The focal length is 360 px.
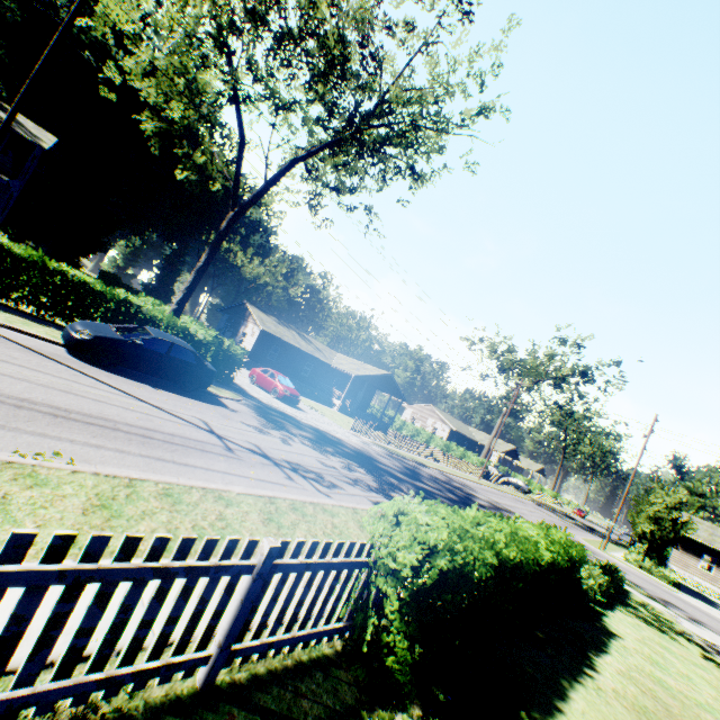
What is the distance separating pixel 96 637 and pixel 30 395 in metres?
6.09

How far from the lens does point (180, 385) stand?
44.5 feet

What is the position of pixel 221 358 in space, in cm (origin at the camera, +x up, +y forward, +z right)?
(9, 1958, -756)

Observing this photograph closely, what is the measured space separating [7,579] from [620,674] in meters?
10.4

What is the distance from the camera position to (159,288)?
219ft

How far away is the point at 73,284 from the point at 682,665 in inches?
930

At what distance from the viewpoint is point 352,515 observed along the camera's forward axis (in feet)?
28.5

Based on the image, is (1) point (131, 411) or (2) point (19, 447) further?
(1) point (131, 411)

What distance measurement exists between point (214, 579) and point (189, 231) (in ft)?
196

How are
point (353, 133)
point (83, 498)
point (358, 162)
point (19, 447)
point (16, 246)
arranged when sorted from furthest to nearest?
point (358, 162) > point (353, 133) > point (16, 246) > point (19, 447) > point (83, 498)

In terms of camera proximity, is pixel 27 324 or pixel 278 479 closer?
pixel 278 479

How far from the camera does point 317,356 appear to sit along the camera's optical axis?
1646 inches

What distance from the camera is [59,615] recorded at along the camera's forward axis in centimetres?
223

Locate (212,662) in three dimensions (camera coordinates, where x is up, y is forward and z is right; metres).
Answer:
(-2.55, 3.04, -1.25)

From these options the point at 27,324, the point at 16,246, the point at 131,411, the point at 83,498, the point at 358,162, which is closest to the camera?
the point at 83,498

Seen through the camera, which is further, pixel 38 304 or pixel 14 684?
pixel 38 304

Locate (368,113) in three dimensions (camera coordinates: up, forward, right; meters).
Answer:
(11.91, 17.36, 0.41)

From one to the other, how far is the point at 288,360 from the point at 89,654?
1497 inches

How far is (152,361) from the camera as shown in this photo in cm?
1258

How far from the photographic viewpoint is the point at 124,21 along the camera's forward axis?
45.2 feet

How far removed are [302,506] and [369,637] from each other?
4.23 metres

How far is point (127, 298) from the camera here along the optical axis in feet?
51.2

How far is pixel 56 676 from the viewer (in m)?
2.32
